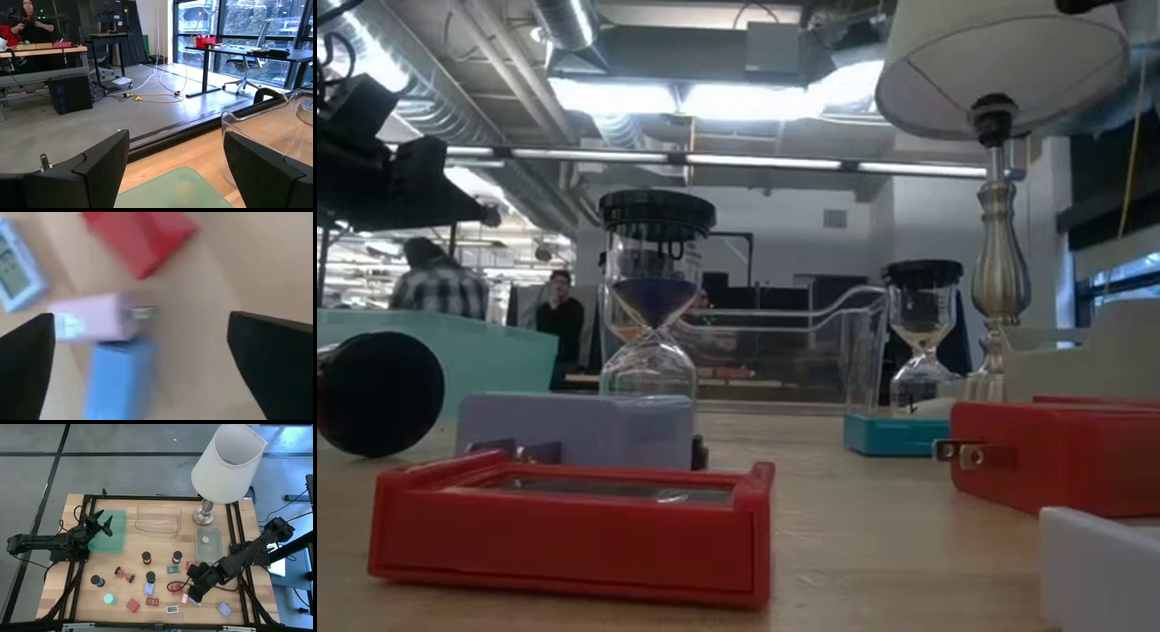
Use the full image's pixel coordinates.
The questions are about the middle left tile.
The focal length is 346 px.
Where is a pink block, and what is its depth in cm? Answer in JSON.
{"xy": [95, 319], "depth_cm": 19.4}
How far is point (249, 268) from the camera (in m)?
0.20
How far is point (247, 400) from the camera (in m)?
0.21
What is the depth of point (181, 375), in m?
0.22
